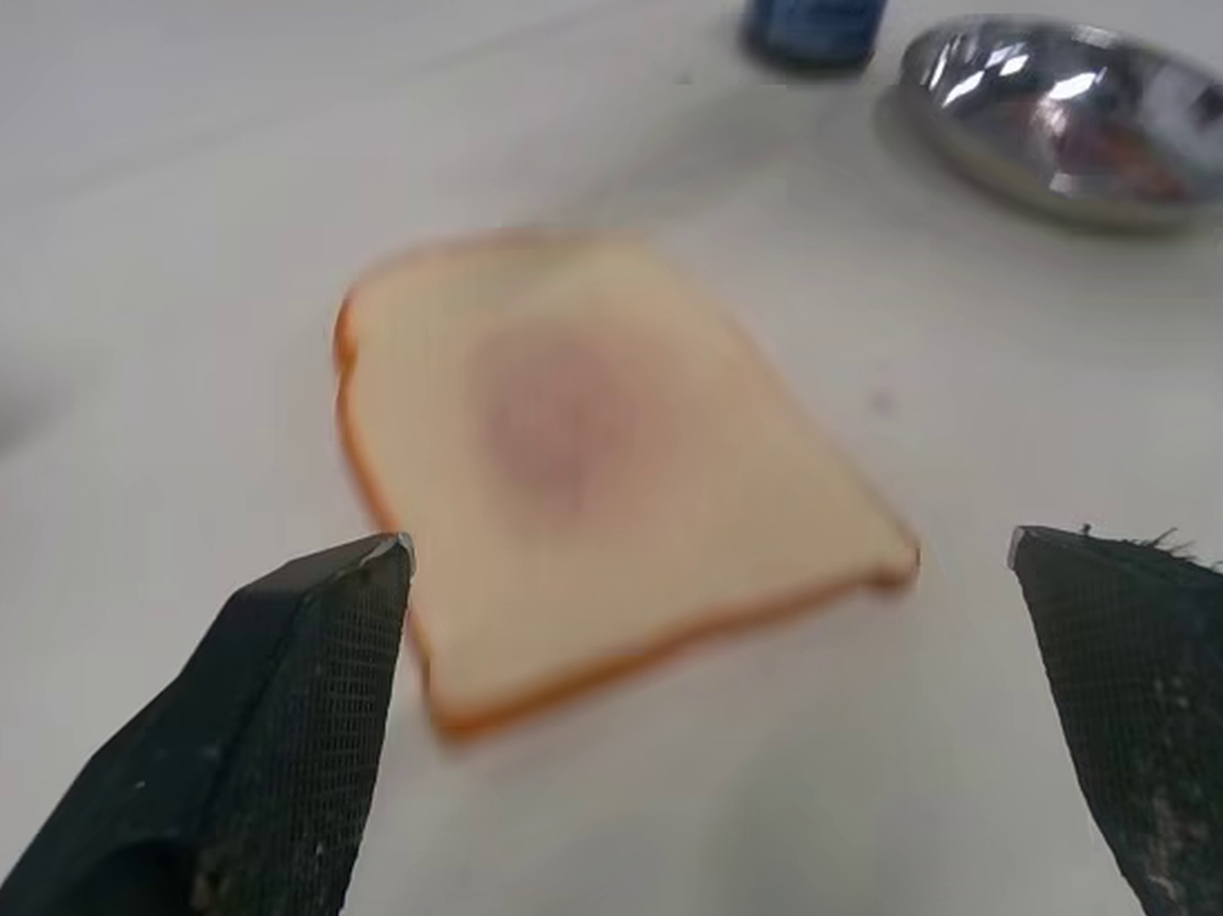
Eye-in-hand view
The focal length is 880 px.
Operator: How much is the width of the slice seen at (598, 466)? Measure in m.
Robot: Approximately 0.108 metres.
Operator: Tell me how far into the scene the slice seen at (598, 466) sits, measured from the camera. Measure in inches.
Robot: Maybe 7.9 inches.
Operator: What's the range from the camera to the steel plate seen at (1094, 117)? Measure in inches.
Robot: About 13.8 inches from the camera.
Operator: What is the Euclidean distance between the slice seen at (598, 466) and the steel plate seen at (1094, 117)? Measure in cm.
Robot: Roughly 28.5 centimetres in a straight line.
